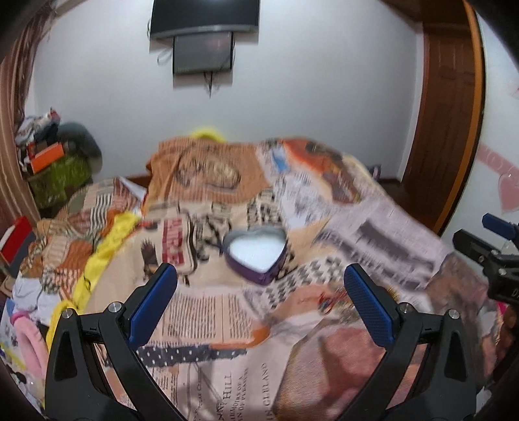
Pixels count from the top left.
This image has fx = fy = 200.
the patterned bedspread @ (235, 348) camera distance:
18 centimeters
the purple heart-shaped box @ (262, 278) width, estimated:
9 centimeters
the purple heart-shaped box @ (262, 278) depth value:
26 centimeters
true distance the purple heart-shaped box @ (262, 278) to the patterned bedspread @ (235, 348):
11 centimeters
